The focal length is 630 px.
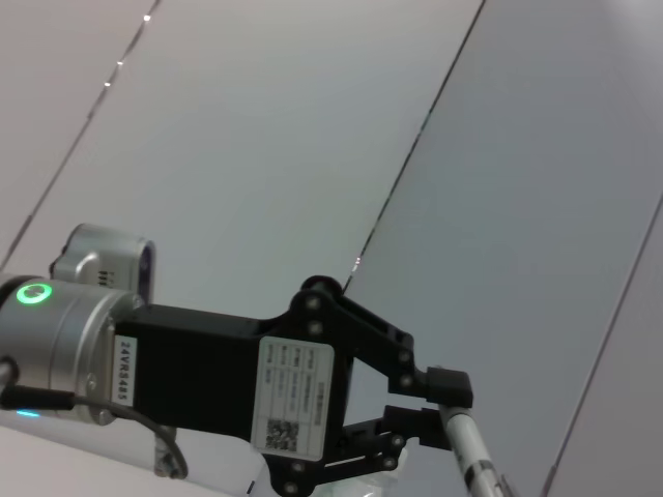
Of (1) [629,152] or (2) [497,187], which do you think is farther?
(2) [497,187]

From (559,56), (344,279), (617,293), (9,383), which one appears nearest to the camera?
(9,383)

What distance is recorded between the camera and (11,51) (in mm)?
643

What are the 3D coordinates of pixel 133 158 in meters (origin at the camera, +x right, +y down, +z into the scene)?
(-0.233, -0.104, 0.716)

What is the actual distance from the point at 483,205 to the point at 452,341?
0.568 ft

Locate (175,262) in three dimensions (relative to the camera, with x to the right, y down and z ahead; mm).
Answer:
(-195, 15, 754)

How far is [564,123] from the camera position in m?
0.720

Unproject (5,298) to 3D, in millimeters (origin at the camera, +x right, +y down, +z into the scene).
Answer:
(-126, 18, 241)

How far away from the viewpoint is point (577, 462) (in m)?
0.538

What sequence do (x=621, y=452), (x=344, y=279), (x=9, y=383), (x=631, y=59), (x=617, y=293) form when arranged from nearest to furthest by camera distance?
(x=9, y=383), (x=621, y=452), (x=617, y=293), (x=631, y=59), (x=344, y=279)

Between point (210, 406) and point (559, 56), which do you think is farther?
point (559, 56)

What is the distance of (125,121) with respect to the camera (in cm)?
70.8

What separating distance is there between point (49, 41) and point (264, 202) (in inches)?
11.68

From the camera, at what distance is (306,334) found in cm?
23.1

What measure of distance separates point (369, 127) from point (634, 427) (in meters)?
0.516

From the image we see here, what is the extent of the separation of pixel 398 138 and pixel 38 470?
604 millimetres

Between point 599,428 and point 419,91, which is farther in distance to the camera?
point 419,91

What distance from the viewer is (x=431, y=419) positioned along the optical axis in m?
0.245

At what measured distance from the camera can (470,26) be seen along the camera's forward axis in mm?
939

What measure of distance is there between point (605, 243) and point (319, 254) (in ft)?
1.227

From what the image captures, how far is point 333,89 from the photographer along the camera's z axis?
840mm

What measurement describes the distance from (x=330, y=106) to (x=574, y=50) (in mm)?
307

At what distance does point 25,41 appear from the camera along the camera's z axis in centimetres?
64.9
